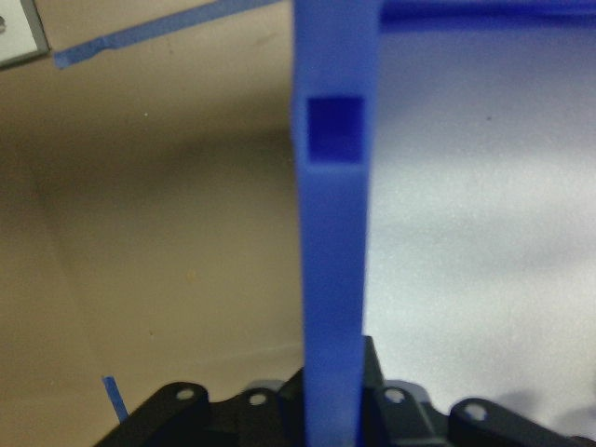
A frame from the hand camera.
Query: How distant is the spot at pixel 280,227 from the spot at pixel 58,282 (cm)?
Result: 17.5
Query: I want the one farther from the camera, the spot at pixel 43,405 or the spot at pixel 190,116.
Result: spot at pixel 43,405
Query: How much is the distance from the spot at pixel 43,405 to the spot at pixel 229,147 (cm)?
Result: 26.9
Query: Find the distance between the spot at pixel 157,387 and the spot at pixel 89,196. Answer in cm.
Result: 15.9
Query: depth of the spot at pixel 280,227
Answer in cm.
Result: 30.2
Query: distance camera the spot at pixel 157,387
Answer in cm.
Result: 34.3
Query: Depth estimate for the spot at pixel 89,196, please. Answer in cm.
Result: 30.4
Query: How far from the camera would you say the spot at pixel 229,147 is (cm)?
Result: 28.9
